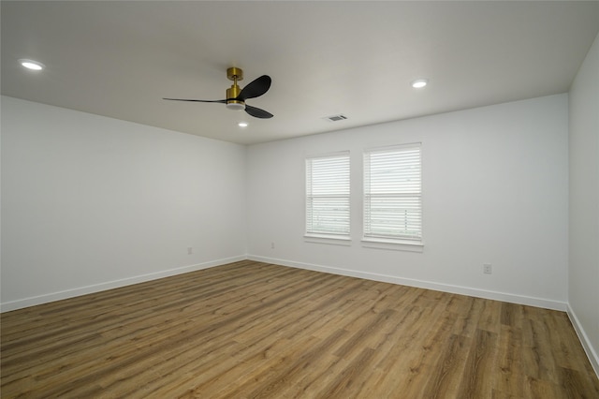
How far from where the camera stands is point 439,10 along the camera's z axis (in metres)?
1.94

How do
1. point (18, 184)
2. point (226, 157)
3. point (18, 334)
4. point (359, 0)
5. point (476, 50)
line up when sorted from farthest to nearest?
1. point (226, 157)
2. point (18, 184)
3. point (18, 334)
4. point (476, 50)
5. point (359, 0)

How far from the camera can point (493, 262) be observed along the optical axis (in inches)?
151

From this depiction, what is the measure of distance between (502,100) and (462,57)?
5.13 ft

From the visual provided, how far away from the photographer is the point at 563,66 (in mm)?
2748

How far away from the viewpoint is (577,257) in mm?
2945

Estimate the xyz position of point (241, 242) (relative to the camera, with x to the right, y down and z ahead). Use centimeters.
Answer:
(-129, 95, 654)

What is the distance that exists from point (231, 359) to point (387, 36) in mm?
2864

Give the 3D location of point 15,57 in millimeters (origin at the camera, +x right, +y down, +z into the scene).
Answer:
(-2476, -1236, 2547)

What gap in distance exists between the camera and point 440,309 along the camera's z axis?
3488mm

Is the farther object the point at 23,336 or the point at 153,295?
the point at 153,295

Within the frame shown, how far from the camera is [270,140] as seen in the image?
20.2 feet

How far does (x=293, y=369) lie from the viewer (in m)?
2.26

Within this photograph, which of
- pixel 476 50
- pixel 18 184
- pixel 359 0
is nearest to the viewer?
pixel 359 0

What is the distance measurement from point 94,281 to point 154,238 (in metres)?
1.04

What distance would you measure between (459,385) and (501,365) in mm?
528

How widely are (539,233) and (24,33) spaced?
541 centimetres

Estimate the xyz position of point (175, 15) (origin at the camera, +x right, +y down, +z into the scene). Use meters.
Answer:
(-0.84, -1.25, 1.98)

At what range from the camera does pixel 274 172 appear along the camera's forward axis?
6184mm

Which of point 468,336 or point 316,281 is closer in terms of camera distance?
point 468,336

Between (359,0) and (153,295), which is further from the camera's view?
(153,295)

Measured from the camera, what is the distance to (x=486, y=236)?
3.88 metres

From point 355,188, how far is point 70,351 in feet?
13.8
